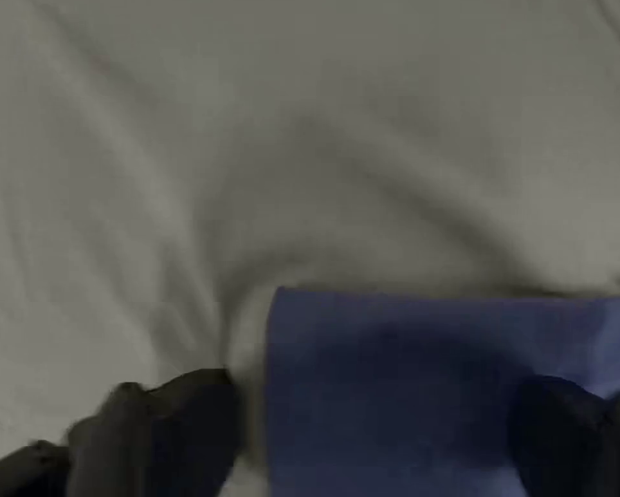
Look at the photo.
which farther the spot at (533, 225) or the spot at (63, 313) ... The spot at (63, 313)
the spot at (361, 147) range from camera ... 4.7 inches
camera proximity the spot at (518, 252) vs the spot at (232, 10) ... The spot at (518, 252)
the spot at (458, 142) observed depth ... 4.5 inches
camera depth of the spot at (234, 335) ... 4.4 inches
dist the spot at (232, 10) to the spot at (361, 147) ... 3.9 inches
distance the spot at (63, 313) to the spot at (234, 335) ... 3.0 inches
